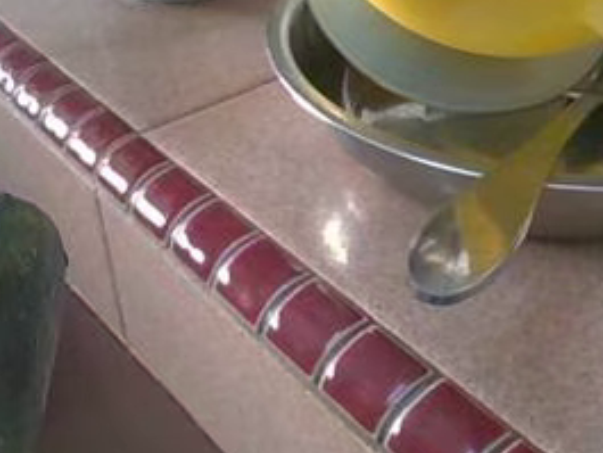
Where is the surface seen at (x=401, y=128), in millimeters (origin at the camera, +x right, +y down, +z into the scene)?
(27, -27, 248)

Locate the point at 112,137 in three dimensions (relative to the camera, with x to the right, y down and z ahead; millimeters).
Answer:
(-54, -26, 258)

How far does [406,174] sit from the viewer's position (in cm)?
20.0

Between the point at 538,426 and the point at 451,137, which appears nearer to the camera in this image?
the point at 538,426

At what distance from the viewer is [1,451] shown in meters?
0.079

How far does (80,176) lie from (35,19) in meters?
0.096

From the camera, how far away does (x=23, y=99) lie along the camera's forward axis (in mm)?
285

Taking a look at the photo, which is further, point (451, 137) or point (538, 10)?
point (451, 137)

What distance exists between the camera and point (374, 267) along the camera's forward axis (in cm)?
20.7

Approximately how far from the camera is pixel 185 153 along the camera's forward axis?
0.816 feet

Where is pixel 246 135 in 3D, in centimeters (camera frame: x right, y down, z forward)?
(-1.5, -2.6, 25.4)

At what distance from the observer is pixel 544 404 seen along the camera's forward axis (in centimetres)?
17.3

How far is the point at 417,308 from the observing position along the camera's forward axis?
196mm

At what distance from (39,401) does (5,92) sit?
220 mm

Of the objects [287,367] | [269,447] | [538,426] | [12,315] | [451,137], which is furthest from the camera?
[451,137]

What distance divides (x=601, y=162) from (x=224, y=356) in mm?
108

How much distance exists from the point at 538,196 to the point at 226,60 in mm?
146

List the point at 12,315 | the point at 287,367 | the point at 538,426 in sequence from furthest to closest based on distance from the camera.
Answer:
the point at 287,367 → the point at 538,426 → the point at 12,315

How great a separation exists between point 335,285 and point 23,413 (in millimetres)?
122

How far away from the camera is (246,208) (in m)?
0.227

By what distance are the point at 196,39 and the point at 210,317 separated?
0.398 ft

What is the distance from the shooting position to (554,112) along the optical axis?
0.249 m

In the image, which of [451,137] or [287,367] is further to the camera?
[451,137]
